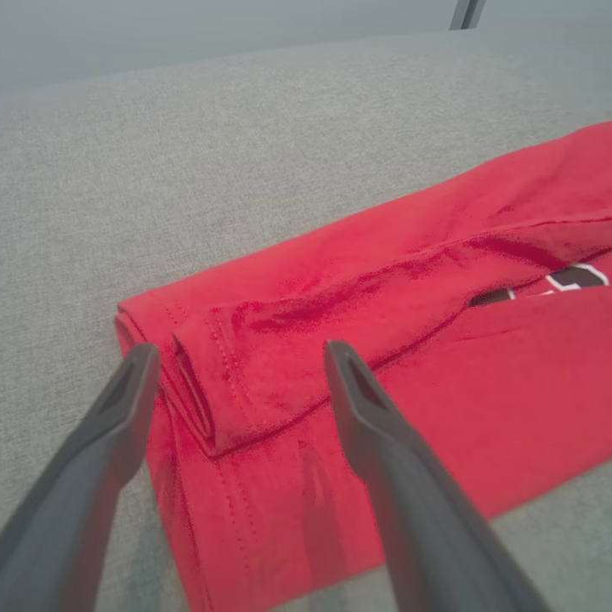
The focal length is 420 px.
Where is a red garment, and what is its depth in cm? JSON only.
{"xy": [538, 381], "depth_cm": 15.9}
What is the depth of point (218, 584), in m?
0.117
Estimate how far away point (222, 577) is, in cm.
11.7
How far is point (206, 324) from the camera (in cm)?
13.5
